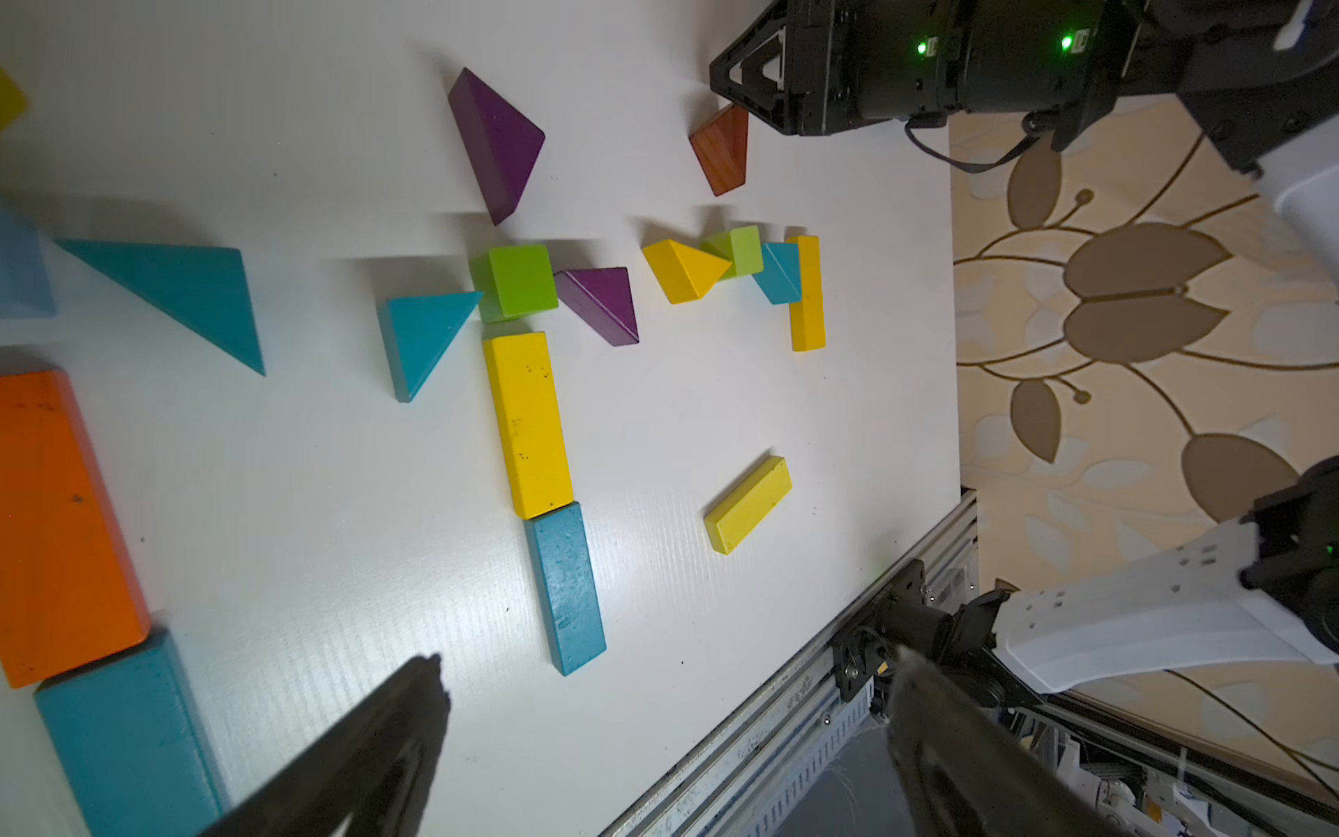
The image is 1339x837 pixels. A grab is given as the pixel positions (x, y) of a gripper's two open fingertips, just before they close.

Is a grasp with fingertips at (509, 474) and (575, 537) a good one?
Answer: No

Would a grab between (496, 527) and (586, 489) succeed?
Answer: Yes

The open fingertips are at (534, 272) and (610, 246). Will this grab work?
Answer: No

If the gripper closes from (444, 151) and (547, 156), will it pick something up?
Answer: Yes

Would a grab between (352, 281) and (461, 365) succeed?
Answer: Yes

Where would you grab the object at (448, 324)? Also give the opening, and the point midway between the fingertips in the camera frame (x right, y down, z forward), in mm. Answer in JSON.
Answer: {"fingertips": [[350, 291], [457, 365]], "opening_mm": 51, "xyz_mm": [-118, -37, 212]}

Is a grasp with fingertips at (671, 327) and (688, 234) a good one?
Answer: Yes

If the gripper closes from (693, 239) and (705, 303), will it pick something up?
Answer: Yes

